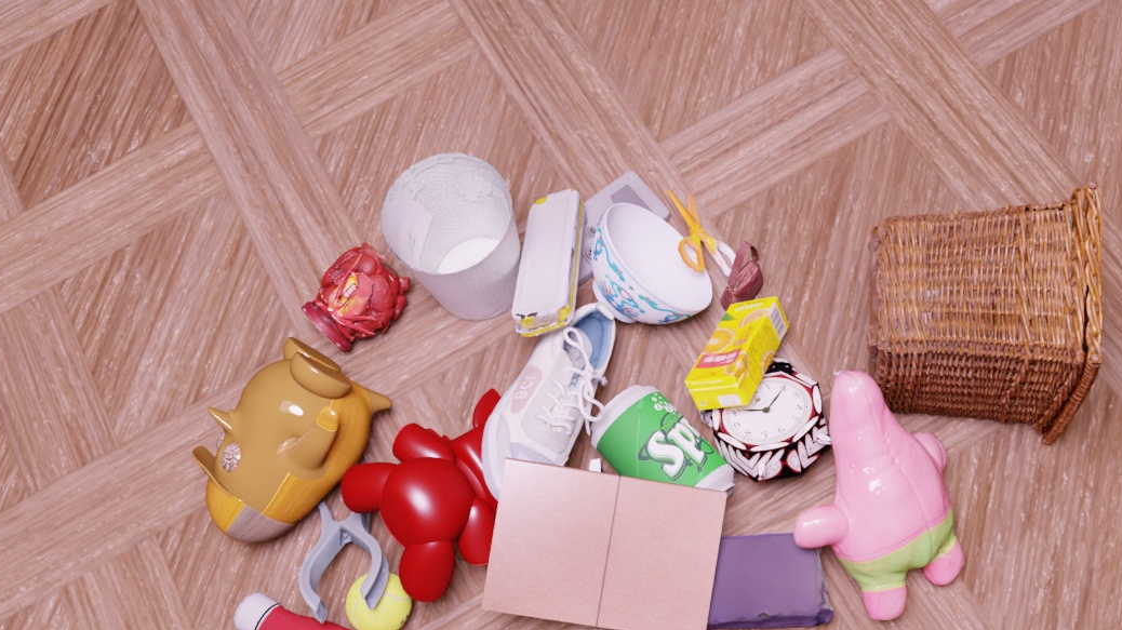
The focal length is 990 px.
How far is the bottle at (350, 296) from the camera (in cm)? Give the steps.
Edge pixels: (385, 259), (321, 333)
Physical size across the line of sight: about 10.8 cm
Size in the image = sqrt((385 - 321)^2 + (333 - 259)^2) = 98 px
Distance from the camera = focal length * physical size / size in the image = 990 * 10.8 / 98 = 109.1 cm
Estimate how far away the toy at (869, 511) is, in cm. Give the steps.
Edge pixels: (872, 377), (873, 619)
Physical size across the line of sight: about 22.7 cm
Size in the image = sqrt((873 - 872)^2 + (619 - 377)^2) = 242 px
Distance from the camera = focal length * physical size / size in the image = 990 * 22.7 / 242 = 92.9 cm
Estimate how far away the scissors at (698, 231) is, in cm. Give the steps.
Edge pixels: (666, 190), (729, 275)
Physical size across the line of sight: about 11.6 cm
Size in the image = sqrt((729 - 666)^2 + (275 - 190)^2) = 106 px
Distance from the camera = focal length * physical size / size in the image = 990 * 11.6 / 106 = 108.3 cm
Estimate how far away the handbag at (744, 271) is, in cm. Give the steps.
Edge pixels: (747, 242), (726, 309)
Physical size across the line of sight: about 7.2 cm
Size in the image = sqrt((747 - 726)^2 + (309 - 242)^2) = 70 px
Distance from the camera = focal length * physical size / size in the image = 990 * 7.2 / 70 = 101.8 cm
